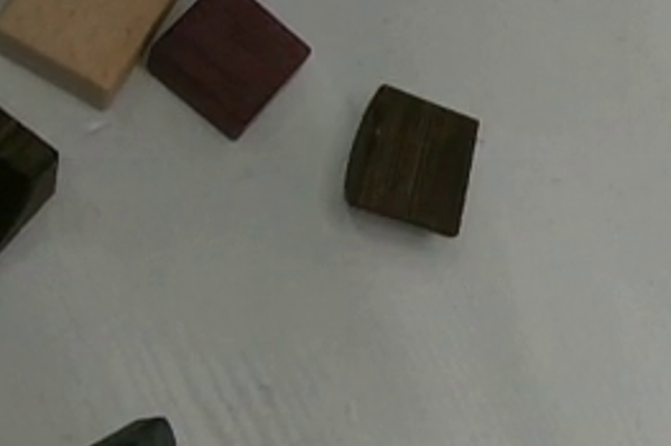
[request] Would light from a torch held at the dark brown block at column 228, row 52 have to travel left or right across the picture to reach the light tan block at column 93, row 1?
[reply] left
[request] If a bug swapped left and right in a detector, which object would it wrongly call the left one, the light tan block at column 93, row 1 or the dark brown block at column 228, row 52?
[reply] the dark brown block
